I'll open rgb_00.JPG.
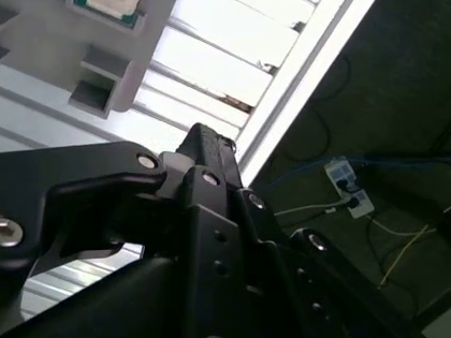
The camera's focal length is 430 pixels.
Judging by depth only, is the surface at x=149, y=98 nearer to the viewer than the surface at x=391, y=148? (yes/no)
yes

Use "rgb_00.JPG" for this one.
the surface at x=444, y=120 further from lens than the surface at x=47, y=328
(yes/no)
yes

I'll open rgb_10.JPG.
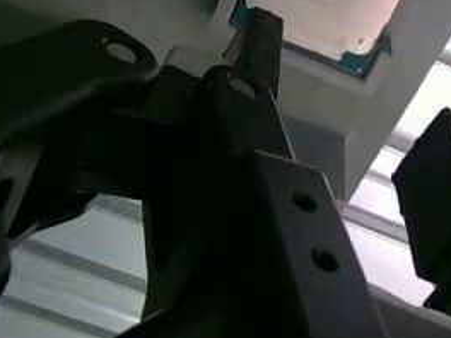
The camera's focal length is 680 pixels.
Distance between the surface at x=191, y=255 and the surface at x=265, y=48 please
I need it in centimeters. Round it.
around 5 cm

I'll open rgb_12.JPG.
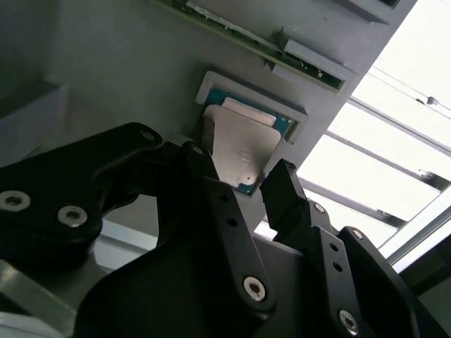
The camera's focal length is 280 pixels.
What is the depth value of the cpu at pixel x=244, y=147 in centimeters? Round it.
around 15 cm

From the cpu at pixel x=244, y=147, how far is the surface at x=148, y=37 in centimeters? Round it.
around 7 cm

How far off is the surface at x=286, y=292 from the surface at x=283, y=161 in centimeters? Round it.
around 9 cm

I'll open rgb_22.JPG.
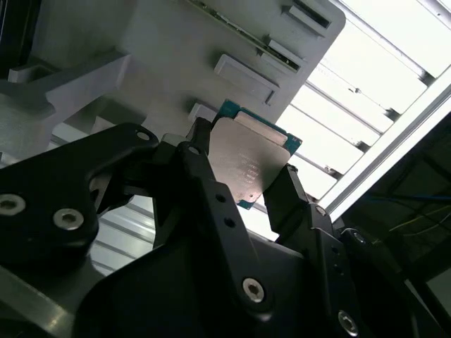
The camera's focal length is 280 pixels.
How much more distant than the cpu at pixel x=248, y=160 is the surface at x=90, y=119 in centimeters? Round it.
around 13 cm

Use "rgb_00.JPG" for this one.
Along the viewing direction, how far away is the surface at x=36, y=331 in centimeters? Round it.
around 6 cm

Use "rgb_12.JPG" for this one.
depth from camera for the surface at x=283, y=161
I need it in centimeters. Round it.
around 15 cm

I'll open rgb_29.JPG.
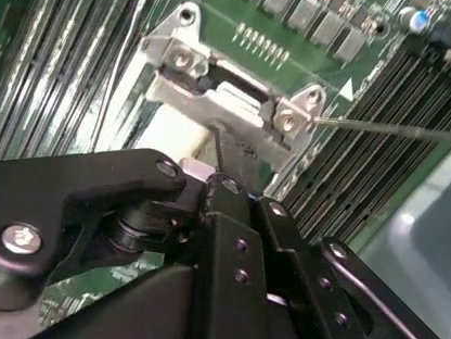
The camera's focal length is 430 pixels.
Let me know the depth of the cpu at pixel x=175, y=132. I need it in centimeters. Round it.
around 16 cm

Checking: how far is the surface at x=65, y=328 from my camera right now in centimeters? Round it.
around 6 cm

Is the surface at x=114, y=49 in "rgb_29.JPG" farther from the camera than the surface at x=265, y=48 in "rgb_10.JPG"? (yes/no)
yes

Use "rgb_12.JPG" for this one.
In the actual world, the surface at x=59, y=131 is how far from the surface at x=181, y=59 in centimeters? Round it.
around 9 cm

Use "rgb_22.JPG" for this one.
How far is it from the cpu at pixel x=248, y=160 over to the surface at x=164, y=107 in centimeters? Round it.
around 15 cm

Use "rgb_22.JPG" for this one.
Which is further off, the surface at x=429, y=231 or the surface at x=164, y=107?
the surface at x=429, y=231

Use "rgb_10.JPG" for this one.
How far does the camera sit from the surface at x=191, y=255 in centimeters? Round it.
around 9 cm

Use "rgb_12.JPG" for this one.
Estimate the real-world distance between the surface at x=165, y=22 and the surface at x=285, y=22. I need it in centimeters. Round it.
around 6 cm

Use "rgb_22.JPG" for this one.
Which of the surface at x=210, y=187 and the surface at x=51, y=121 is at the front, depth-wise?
the surface at x=210, y=187

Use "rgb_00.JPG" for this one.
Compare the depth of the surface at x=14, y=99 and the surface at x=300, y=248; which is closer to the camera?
the surface at x=300, y=248

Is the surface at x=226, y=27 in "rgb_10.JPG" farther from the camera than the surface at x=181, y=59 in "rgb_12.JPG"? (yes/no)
yes

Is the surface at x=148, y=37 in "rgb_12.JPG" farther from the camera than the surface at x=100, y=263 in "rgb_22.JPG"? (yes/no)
no

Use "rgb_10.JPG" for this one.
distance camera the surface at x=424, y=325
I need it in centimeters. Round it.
around 9 cm

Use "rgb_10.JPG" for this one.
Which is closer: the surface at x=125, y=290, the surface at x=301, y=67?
the surface at x=301, y=67

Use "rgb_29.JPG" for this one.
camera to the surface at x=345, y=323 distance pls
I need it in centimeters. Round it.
around 9 cm

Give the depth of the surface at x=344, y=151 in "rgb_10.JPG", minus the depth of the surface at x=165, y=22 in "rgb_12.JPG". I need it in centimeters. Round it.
10 cm

